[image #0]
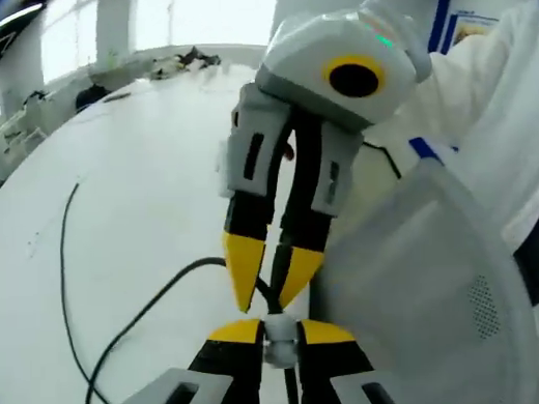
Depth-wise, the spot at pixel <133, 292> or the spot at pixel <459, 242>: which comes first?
The spot at pixel <459, 242>.
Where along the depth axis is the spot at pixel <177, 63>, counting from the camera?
125.1 centimeters.
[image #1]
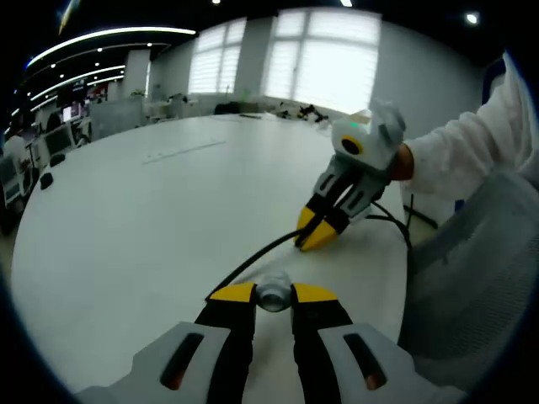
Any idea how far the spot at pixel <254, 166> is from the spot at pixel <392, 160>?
30.8 centimeters.
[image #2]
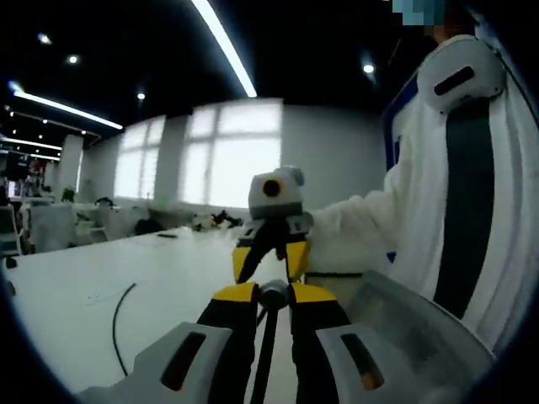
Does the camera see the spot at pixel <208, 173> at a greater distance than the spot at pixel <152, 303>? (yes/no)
Yes.
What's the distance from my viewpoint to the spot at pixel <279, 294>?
10.9 centimeters.
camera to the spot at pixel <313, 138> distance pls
242.2 centimeters.
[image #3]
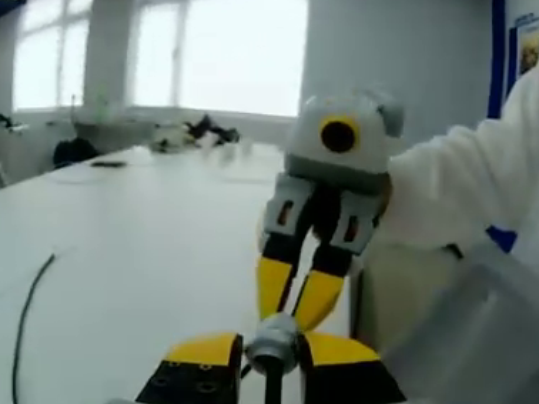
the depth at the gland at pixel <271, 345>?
11.5 centimeters.
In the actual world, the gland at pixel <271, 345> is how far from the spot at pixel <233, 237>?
59.3 centimeters.
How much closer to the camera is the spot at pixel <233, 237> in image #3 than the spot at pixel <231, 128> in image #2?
192.1 centimeters.
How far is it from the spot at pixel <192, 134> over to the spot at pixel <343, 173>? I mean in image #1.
62.4 centimeters.
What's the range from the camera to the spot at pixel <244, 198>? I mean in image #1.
29.7 centimeters.
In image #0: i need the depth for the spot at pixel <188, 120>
66.9 centimeters.
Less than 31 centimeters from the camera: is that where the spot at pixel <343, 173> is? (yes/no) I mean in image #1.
Yes.
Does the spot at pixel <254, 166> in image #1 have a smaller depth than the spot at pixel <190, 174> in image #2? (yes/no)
Yes.
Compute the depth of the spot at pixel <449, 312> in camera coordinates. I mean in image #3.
24.1 centimeters.
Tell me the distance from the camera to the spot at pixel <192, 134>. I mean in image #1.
62.4 centimeters.
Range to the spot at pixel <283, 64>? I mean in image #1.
211.5 centimeters.
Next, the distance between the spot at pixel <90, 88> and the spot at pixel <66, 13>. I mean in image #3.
111.4 centimeters.
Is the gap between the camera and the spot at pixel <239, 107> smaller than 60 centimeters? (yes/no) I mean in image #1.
No.
